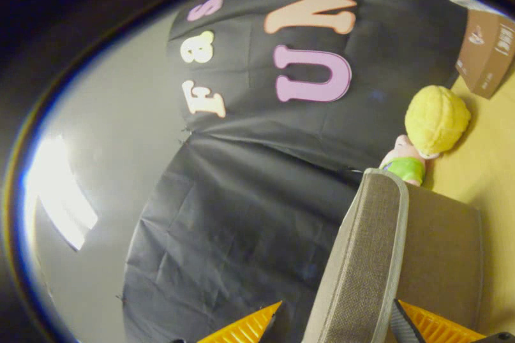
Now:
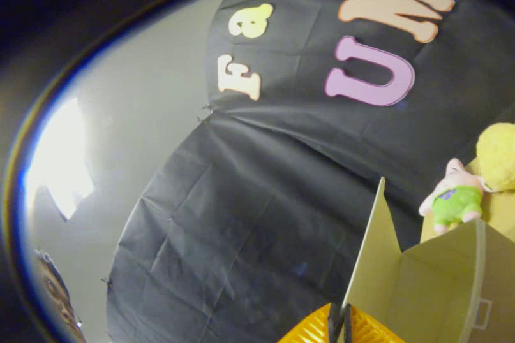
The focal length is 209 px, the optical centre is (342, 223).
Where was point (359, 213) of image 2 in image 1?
[332, 205]
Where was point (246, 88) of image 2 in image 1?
[213, 108]
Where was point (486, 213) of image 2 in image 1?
[429, 181]
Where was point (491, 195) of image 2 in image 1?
[433, 161]
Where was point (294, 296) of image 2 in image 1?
[280, 288]
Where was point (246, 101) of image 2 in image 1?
[216, 119]
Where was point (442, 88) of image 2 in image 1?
[378, 72]
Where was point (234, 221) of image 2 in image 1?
[221, 227]
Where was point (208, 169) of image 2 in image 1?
[194, 185]
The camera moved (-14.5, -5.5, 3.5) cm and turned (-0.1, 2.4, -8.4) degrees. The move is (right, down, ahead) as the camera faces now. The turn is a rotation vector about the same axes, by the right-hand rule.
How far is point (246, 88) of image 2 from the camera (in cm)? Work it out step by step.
Same point in image 1: (213, 108)
Lens distortion: too large to triangulate
Depth ~ 75.0 cm
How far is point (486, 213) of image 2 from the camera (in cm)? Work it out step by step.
Same point in image 1: (429, 181)
Lens distortion: too large to triangulate
Depth ~ 41.4 cm
